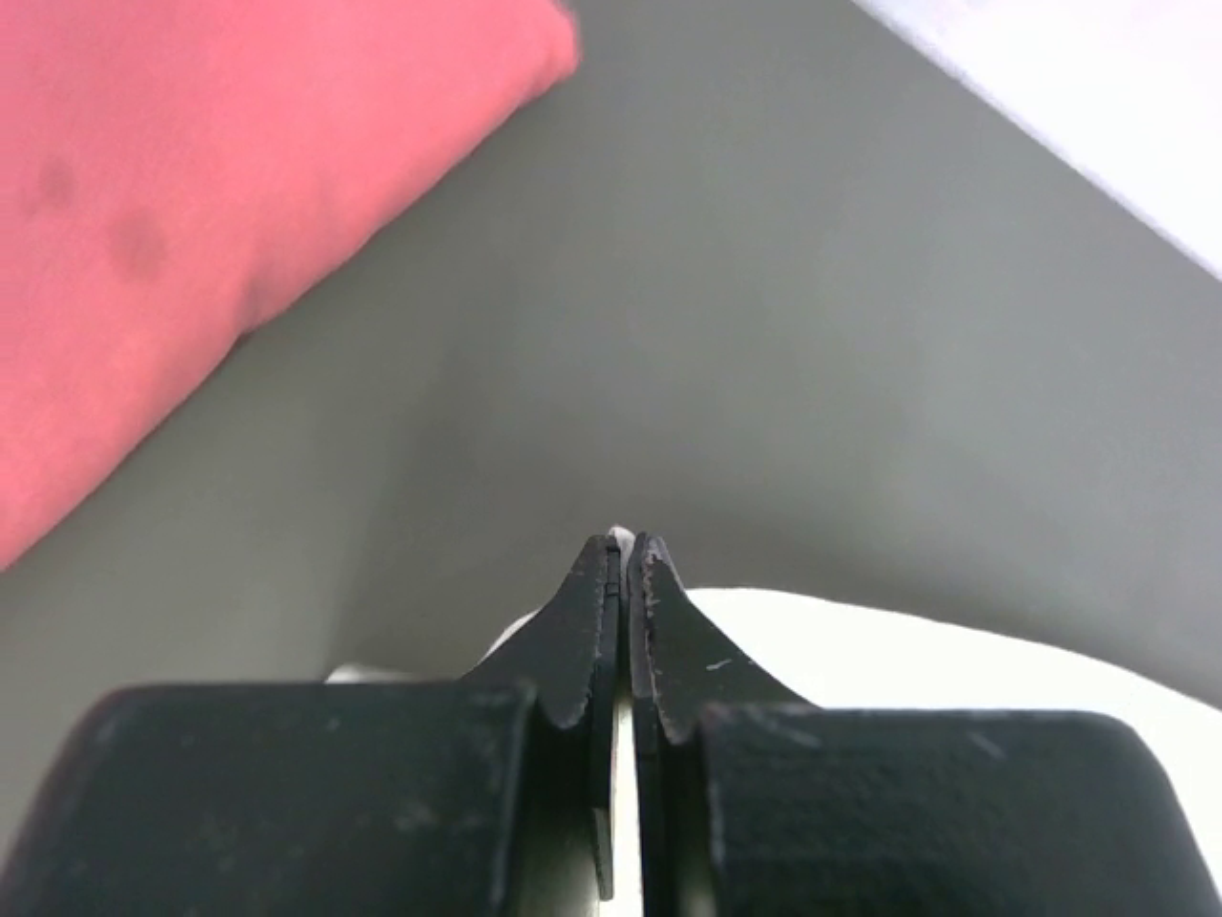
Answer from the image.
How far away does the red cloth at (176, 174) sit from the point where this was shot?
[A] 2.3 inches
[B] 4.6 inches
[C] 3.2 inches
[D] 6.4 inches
D
